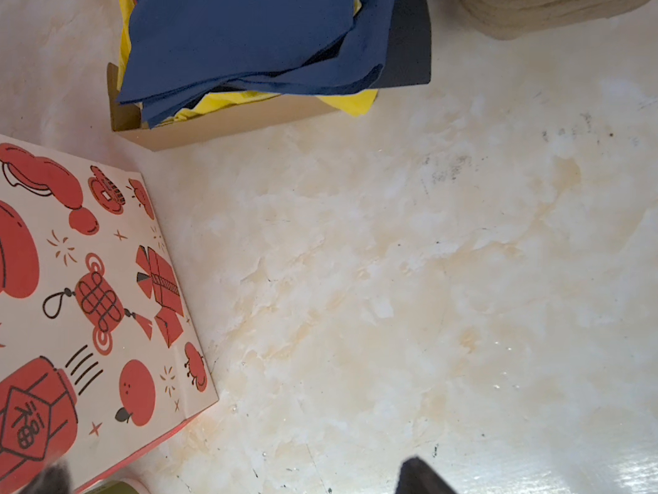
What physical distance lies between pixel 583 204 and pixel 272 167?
0.21 m

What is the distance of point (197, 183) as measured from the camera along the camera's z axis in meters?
0.36

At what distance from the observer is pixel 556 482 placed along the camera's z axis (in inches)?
11.62

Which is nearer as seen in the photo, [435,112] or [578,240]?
[578,240]

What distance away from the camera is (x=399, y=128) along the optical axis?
0.33 metres

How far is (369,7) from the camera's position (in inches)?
9.95

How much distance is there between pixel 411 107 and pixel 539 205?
10.2 cm

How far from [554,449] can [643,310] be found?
92 millimetres

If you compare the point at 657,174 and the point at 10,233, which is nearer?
the point at 10,233

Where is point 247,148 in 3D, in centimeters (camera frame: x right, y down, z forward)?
(-7.1, -7.9, 35.2)

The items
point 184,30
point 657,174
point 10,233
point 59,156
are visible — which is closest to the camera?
point 10,233

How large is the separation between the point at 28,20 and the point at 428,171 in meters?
0.47

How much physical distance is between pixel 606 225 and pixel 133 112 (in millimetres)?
328

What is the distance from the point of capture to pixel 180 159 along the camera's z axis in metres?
0.37

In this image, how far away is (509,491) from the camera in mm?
300

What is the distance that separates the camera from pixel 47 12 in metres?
0.41

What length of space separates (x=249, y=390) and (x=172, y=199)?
171 mm

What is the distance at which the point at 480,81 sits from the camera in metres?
0.32

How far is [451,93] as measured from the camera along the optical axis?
31.9 centimetres

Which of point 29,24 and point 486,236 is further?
point 29,24

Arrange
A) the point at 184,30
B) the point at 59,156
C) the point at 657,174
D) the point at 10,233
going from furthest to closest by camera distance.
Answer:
the point at 184,30 → the point at 657,174 → the point at 59,156 → the point at 10,233

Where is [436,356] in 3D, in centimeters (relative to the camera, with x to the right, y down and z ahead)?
(6.8, 6.9, 31.3)

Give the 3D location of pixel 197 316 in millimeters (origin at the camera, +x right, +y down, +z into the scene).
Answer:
(-116, 57, 354)
